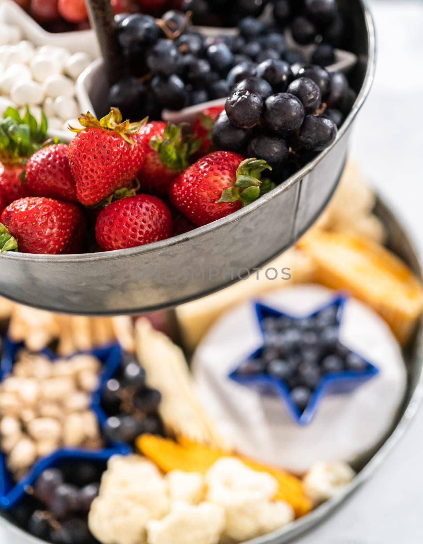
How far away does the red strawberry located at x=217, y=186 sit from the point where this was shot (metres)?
Maybe 0.298m.
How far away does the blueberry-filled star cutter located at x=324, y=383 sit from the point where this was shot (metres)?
Maybe 0.399m.
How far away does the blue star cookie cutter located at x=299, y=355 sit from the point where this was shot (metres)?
Maybe 0.424m.
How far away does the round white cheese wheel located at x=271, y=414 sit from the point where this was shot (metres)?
Maybe 0.417m.
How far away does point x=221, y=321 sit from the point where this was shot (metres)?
Maybe 0.462m.
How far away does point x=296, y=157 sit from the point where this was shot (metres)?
Maybe 0.309m.
